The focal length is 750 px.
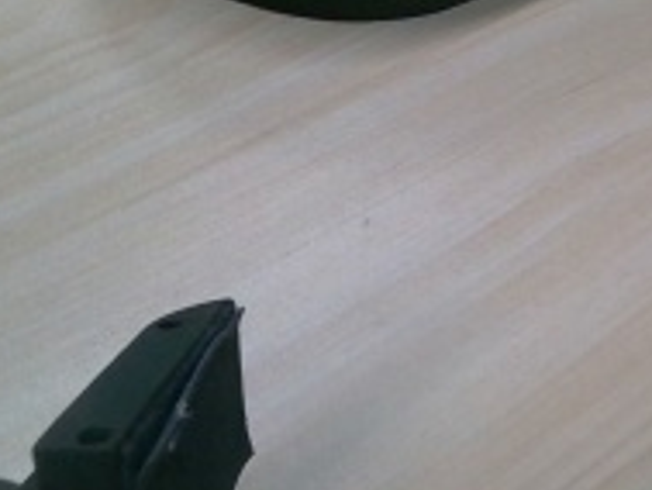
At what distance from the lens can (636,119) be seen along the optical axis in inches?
7.84

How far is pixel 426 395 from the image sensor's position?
0.157 m

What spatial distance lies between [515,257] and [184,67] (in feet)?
0.293

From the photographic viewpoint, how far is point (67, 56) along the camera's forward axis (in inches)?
7.04

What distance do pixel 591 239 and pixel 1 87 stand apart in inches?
5.48

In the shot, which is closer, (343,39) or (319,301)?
(319,301)

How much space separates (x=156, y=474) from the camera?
7.3cm

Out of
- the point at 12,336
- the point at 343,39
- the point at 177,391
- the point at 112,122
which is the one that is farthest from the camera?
the point at 343,39

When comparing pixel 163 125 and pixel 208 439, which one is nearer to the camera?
pixel 208 439

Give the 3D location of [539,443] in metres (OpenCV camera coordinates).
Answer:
(0.047, 0.043, 0.156)

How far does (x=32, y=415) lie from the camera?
0.476 ft

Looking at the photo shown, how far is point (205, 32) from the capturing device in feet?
0.616

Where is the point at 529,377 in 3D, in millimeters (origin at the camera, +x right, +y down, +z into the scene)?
(46, 30, 162)

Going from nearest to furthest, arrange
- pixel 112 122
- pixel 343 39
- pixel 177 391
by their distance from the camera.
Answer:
pixel 177 391 → pixel 112 122 → pixel 343 39

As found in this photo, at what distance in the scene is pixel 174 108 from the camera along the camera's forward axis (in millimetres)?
178

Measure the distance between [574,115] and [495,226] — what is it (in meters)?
0.043

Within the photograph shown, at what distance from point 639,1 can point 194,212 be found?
0.147m

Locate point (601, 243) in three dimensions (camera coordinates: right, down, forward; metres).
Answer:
(0.069, -0.001, 0.180)

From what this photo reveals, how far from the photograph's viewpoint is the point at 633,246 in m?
0.181

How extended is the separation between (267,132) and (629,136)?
96 mm

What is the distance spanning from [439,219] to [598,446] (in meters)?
0.063

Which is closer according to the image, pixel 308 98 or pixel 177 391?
pixel 177 391

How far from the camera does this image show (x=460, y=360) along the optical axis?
16.2 centimetres
